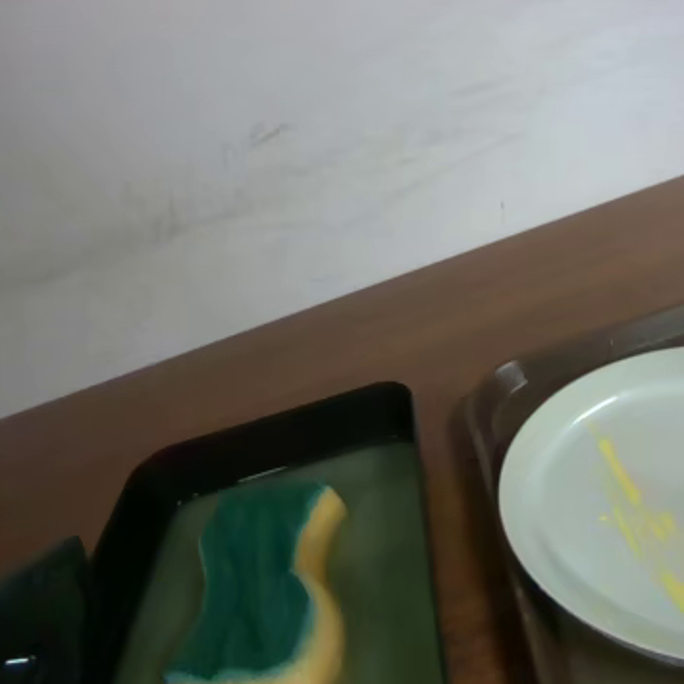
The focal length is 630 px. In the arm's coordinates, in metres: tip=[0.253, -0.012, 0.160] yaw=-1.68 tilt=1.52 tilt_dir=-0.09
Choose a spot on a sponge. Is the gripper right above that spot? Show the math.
Sponge: at (263, 640)
Where the gripper would land: below the picture
Error right in the picture: about -0.104 m
Error up in the picture: about 0.099 m
Picture right, in the arm's axes = (cos(yaw), sin(yaw)) = (cos(-1.68), sin(-1.68)) = (-0.109, -0.994)
Picture up, in the arm's axes = (-sin(yaw), cos(yaw)) = (0.994, -0.109)
Move = error right * picture right + error up * picture up = -0.104 * (-0.109, -0.994) + 0.099 * (0.994, -0.109) = (0.110, 0.093) m
Goal = tip + move = (0.253, -0.012) + (0.110, 0.093) = (0.363, 0.081) m
Length of the move = sqrt(0.110^2 + 0.093^2) = 0.144 m
Lined up (within 0.02 m)? 0.144 >= 0.02, so no
